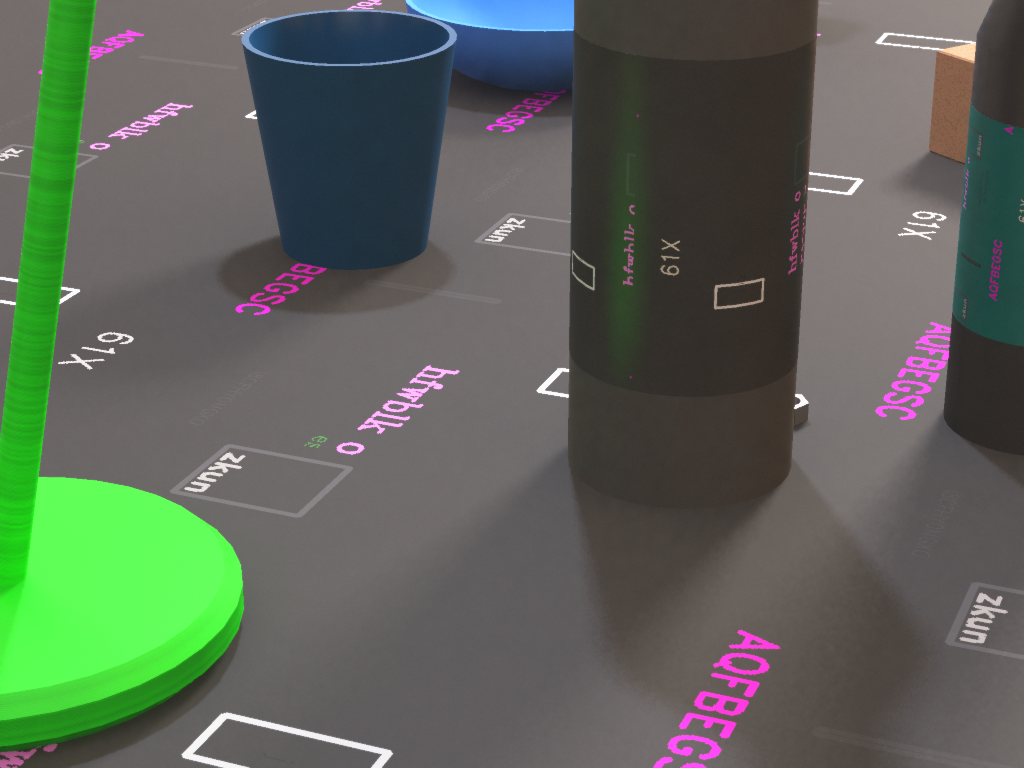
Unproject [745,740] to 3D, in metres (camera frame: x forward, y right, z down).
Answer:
(0.609, 0.063, 0.096)

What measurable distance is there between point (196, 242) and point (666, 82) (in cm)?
33.7

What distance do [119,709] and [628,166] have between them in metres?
0.227

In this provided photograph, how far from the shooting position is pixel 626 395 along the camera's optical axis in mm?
724

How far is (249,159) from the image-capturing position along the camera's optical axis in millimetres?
1065

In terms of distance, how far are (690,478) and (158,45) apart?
617 mm

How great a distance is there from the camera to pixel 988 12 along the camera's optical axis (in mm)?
742

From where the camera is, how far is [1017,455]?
0.772m

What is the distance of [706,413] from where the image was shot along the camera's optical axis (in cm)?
72.1

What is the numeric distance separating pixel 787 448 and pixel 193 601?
21.6cm

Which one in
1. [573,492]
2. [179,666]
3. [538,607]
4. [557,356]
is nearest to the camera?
[179,666]

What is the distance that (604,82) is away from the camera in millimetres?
690

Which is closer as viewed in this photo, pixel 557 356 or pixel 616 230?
pixel 616 230

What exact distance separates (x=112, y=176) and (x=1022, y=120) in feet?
1.537

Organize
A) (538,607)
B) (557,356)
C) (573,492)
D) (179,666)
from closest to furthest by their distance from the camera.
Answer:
(179,666), (538,607), (573,492), (557,356)

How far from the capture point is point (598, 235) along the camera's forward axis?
2.334 feet

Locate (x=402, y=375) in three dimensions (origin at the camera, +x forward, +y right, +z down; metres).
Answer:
(0.833, -0.040, -0.003)

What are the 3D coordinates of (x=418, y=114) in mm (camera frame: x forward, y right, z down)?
(908, -38, -108)

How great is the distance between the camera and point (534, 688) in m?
0.633

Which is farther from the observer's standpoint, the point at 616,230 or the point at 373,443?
the point at 373,443

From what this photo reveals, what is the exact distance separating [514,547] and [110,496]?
5.00 inches

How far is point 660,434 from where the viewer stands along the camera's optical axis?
2.378ft

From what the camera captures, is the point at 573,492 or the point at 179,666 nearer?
the point at 179,666
